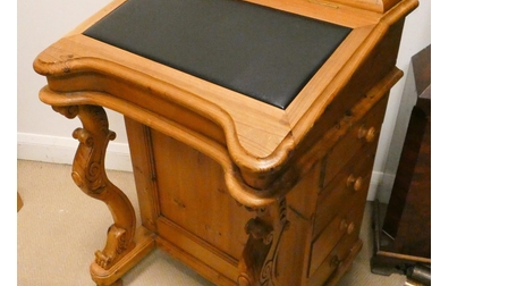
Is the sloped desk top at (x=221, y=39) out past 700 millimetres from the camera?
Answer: yes
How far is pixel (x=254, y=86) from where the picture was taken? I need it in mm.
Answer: I'd estimate 1392 millimetres.
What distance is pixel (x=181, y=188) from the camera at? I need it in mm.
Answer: Depth: 1907 millimetres.
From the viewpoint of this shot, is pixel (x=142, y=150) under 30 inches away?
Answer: no
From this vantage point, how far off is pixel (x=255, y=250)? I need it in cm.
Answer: Pixel (x=255, y=250) sits about 153.3 centimetres away.
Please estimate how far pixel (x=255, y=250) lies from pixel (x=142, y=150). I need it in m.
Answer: My estimate is 0.515 metres.
